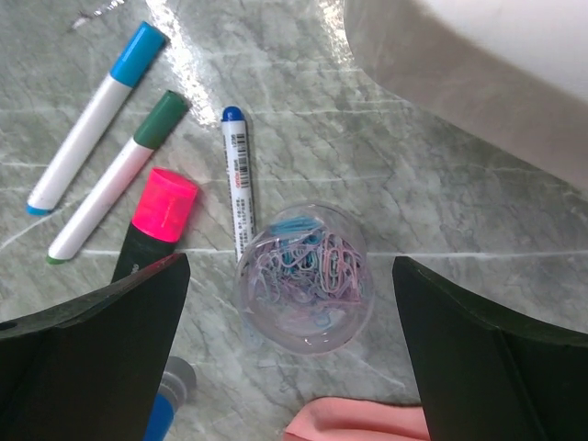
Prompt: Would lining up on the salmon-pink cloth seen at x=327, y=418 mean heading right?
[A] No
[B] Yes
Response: B

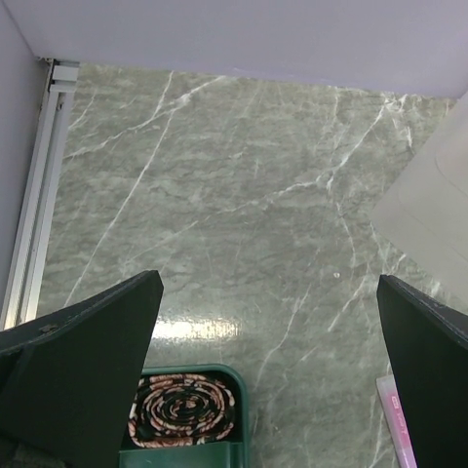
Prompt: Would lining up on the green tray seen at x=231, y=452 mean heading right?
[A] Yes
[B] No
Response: B

